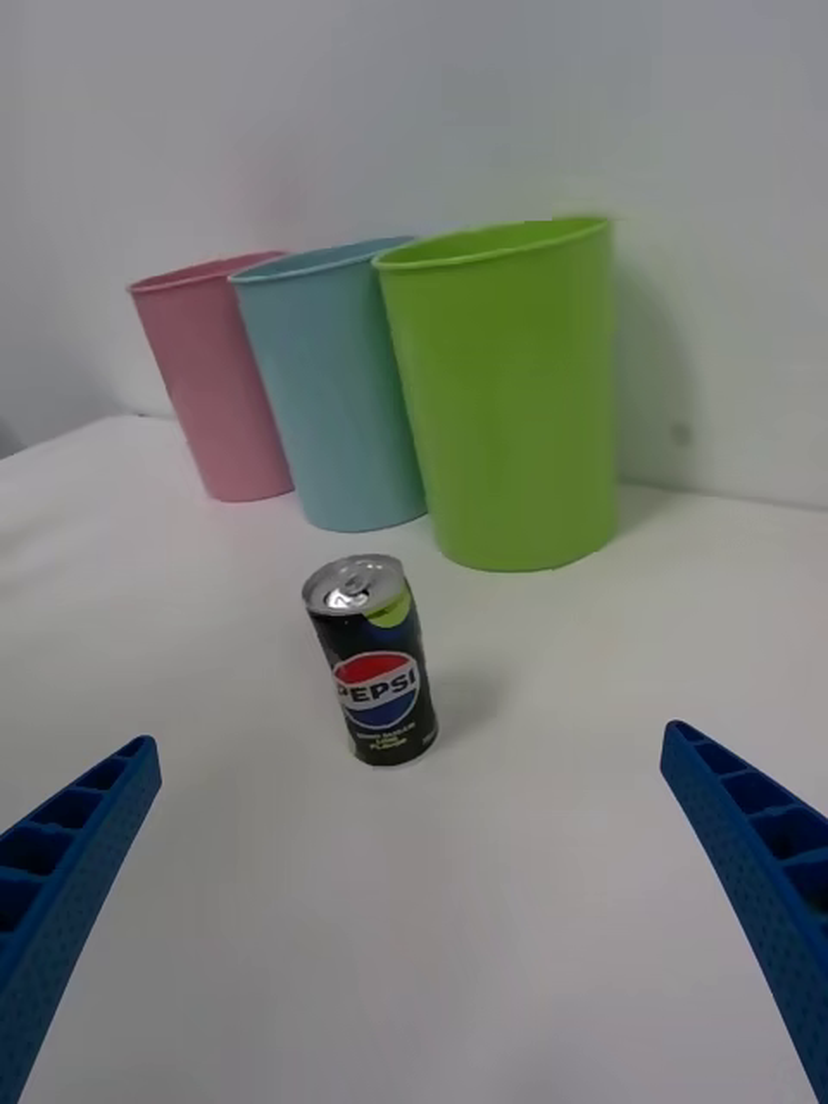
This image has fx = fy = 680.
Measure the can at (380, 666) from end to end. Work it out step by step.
Actual size ≈ 11.0 cm
Edges: (344, 557), (411, 757)
Size in pixels = √((411 - 344)² + (757 - 557)²) = 211 px
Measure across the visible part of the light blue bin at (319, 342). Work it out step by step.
Actual size ≈ 26.4 cm
Edges: (319, 251), (370, 528)
Size in pixels = √((370 - 319)² + (528 - 251)²) = 282 px
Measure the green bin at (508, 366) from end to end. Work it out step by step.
Actual size ≈ 26.4 cm
Edges: (490, 227), (523, 570)
Size in pixels = √((523 - 490)² + (570 - 227)²) = 345 px
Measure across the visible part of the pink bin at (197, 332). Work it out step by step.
Actual size ≈ 26.3 cm
Edges: (204, 265), (244, 500)
Size in pixels = √((244 - 204)² + (500 - 265)²) = 238 px
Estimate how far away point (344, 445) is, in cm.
56.4
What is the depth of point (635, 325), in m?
0.521
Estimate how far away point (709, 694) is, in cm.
36.4
